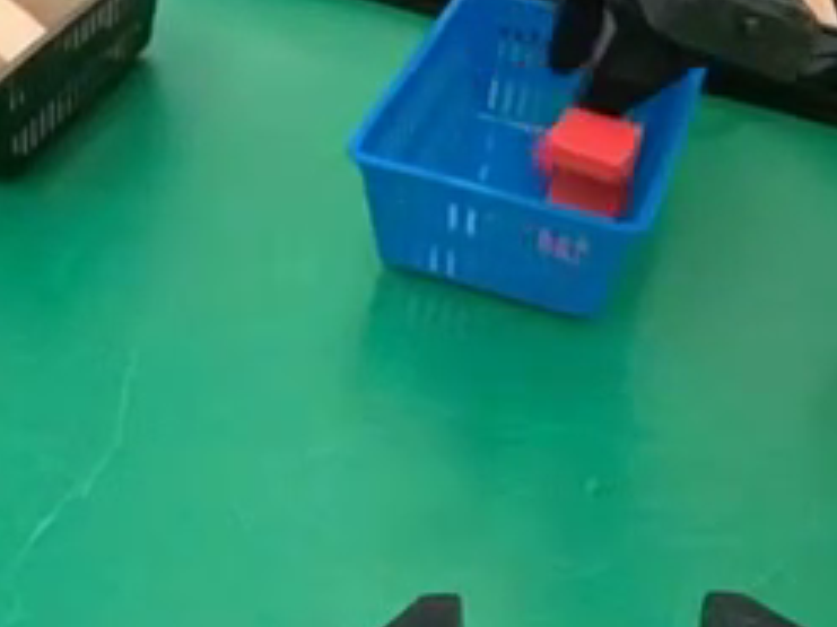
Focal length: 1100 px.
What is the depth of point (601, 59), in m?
0.403
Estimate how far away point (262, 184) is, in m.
0.471
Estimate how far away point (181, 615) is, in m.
0.329
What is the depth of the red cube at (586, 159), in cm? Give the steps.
Real size ~ 3.7 cm
Edge pixels: (535, 150), (632, 169)
Size in the image = sqrt((632 - 535)**2 + (169 - 150)**2) = 99 px
Distance from the camera = focal length * real size / size in the image = 1100 * 3.7 / 99 = 41.1 cm
